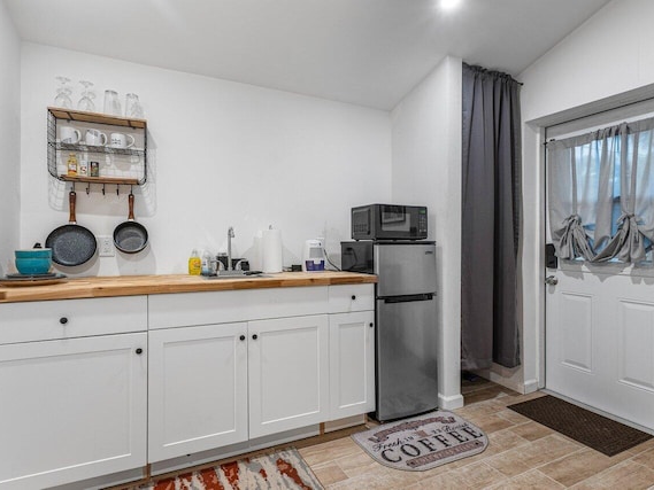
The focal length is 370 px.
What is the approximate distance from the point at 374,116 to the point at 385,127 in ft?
0.47

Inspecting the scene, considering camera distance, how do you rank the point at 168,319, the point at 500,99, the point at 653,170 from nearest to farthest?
the point at 168,319, the point at 653,170, the point at 500,99

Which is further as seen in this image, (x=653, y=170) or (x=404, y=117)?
(x=404, y=117)

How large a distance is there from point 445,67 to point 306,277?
5.86 feet

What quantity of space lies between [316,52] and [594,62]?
1.83 metres

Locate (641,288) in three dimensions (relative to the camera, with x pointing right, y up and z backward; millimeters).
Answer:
(2003, -279, -2418)

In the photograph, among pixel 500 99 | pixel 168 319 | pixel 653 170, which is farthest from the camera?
pixel 500 99

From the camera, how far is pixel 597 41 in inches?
97.9

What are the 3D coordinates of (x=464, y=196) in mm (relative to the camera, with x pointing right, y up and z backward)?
(1002, 351, -2723)

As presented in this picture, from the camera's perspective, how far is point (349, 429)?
2358 millimetres

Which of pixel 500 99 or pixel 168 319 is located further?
pixel 500 99

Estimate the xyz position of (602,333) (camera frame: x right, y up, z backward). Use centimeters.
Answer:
(191, -61, -262)

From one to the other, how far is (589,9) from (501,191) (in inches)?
49.3

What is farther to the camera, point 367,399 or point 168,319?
point 367,399

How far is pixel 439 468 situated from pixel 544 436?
0.81 m

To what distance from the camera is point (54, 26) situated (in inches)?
78.7

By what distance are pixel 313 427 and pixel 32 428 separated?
1420 millimetres

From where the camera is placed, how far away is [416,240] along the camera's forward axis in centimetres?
268

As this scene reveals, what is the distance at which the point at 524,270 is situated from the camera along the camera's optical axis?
117 inches

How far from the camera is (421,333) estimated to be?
253 cm

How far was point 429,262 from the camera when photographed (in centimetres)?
256

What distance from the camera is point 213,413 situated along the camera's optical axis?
193 cm

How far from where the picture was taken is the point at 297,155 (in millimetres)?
2853
